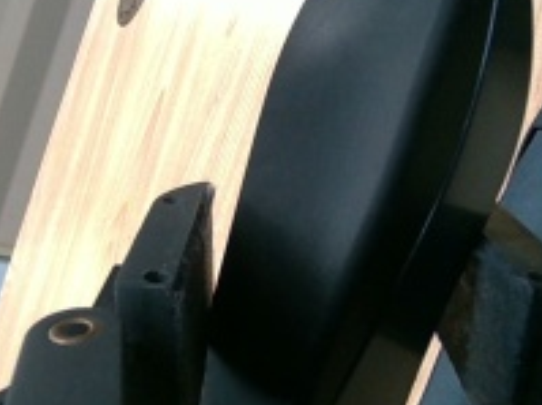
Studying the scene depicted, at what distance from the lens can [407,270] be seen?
0.071 metres

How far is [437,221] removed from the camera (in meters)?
0.070

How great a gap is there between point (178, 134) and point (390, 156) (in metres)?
0.267

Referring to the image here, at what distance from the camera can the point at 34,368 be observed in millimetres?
61

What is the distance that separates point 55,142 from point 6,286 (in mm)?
131

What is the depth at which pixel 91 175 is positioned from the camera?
1.345ft

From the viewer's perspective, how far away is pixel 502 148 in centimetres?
7.3

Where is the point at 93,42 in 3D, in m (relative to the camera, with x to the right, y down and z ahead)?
(-0.142, -0.129, 0.471)

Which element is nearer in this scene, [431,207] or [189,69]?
[431,207]

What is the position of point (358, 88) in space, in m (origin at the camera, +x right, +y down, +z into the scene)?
(0.011, -0.014, 0.072)

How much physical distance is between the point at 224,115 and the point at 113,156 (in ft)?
0.417

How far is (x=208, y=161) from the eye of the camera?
293mm

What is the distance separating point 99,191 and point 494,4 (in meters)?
0.357

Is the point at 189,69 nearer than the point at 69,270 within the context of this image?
Yes

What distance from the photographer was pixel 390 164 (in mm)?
67

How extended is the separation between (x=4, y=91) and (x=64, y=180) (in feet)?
3.603

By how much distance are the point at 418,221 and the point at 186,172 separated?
248mm

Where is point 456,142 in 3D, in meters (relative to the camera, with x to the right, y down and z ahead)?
(0.021, -0.007, 0.068)

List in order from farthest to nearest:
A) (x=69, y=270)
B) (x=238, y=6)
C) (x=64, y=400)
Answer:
1. (x=69, y=270)
2. (x=238, y=6)
3. (x=64, y=400)

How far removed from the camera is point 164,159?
1.080ft

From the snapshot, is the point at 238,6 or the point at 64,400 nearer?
the point at 64,400

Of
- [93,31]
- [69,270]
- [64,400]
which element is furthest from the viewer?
[93,31]

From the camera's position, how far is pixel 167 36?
1.187 feet
